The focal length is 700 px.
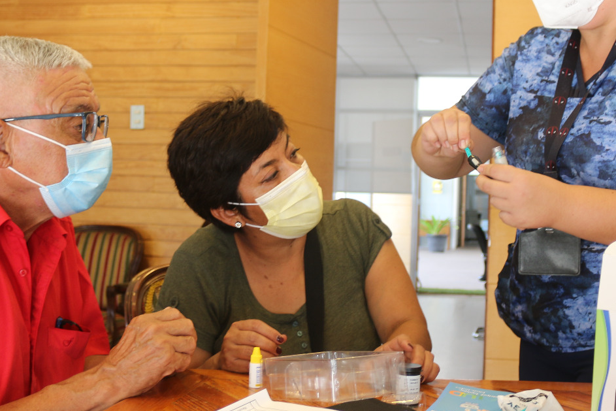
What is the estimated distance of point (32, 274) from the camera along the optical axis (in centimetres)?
150

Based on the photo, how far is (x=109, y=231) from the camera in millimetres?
4578

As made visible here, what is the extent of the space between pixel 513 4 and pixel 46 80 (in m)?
3.25

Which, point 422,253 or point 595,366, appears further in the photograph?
point 422,253

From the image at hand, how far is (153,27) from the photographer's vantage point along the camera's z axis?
4622 millimetres

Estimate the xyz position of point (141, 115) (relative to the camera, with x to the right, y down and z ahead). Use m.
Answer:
(-1.06, -0.58, 4.63)

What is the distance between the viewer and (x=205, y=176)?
1.75m

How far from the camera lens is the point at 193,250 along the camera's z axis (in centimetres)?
177

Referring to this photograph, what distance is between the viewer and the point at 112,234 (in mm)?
4565

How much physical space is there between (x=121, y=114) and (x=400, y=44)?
13.0 ft

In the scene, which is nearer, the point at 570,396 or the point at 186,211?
the point at 570,396

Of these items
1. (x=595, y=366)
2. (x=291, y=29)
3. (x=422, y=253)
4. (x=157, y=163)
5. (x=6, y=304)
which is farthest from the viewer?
(x=422, y=253)

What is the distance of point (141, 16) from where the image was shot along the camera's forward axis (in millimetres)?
4641

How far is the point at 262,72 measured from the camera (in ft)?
12.0

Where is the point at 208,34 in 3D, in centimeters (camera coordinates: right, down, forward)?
(-62, -108, 453)

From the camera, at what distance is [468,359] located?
16.6 feet

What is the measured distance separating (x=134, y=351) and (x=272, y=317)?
51 cm

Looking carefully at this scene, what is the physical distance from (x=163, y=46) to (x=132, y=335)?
11.8ft

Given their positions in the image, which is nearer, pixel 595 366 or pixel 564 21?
pixel 595 366

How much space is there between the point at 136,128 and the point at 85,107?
3.13m

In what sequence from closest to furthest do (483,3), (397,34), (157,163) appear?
(157,163) → (483,3) → (397,34)

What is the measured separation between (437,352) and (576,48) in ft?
13.6

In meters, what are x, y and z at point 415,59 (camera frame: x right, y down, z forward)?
(1.31, -1.78, 8.50)
